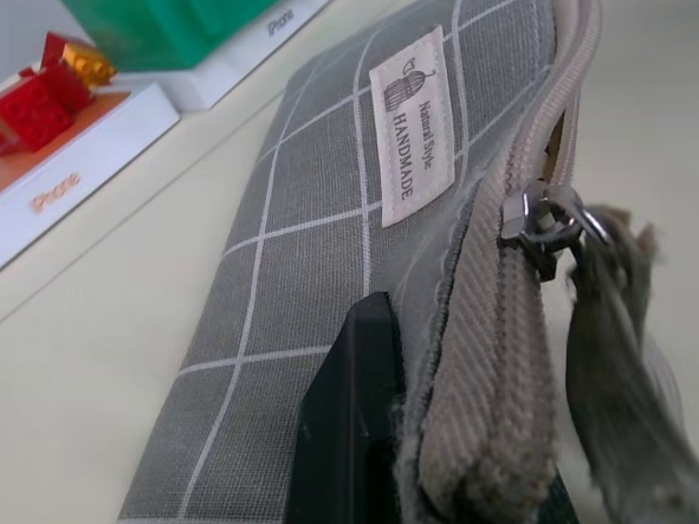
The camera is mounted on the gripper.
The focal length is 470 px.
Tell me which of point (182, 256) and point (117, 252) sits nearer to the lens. point (182, 256)
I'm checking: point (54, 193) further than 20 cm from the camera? yes
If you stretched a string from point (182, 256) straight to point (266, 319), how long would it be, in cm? 8.3 cm
